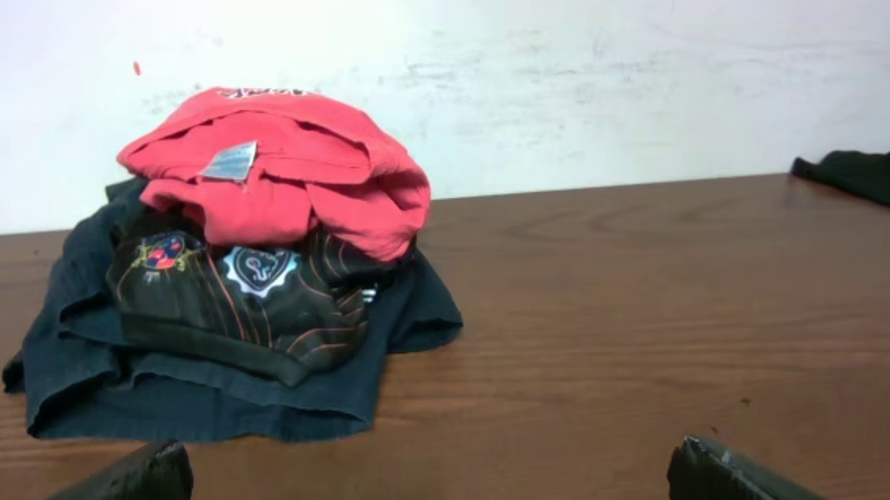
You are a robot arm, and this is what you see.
To reach the black garment near [257, 308], the hand has to go left.
To reach the black cloth near [112, 390], the hand has to go left.
